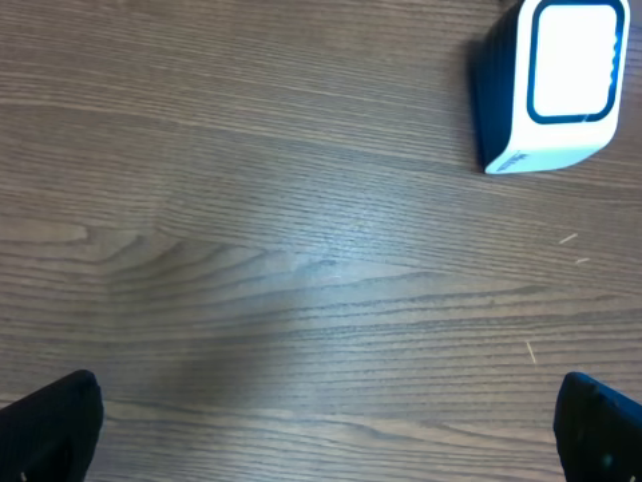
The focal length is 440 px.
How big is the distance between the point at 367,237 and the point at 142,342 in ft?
0.622

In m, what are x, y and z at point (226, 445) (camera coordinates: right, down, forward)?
(-0.071, 0.153, 0.323)

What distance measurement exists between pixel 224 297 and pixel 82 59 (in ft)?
0.700

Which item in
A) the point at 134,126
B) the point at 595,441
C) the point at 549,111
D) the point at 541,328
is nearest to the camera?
the point at 595,441

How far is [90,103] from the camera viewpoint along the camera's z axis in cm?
33.1

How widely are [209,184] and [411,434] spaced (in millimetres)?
255

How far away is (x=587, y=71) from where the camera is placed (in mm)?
309

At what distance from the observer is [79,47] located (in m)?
0.333

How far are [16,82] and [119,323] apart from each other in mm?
197

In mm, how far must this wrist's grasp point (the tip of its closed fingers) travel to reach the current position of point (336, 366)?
254

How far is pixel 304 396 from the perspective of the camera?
0.335 meters

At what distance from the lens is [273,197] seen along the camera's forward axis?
1.133ft

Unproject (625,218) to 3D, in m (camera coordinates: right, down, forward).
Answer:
(0.278, -0.020, 0.392)

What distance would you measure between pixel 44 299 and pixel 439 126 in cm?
33.8

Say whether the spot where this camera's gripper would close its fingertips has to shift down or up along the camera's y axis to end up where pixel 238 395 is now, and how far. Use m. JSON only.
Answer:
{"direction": "down", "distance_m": 0.083}

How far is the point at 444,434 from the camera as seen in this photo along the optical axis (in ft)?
1.145

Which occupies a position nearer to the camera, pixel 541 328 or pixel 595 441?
pixel 595 441

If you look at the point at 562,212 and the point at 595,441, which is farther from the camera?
the point at 562,212

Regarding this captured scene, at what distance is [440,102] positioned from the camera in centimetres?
37.4

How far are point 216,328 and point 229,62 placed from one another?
0.694ft

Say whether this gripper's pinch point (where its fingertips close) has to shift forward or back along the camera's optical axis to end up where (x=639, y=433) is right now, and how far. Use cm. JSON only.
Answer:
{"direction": "back", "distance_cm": 2.9}

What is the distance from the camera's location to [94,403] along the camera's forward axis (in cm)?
9.3

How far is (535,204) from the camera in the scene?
38.0 cm

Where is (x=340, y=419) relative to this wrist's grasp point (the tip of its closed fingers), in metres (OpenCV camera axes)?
(0.016, 0.105, 0.242)

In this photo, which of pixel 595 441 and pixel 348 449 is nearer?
pixel 595 441

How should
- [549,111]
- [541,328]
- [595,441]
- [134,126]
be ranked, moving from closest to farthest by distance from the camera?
1. [595,441]
2. [549,111]
3. [134,126]
4. [541,328]

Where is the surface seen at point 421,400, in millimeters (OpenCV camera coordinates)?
(81, 129, 349)
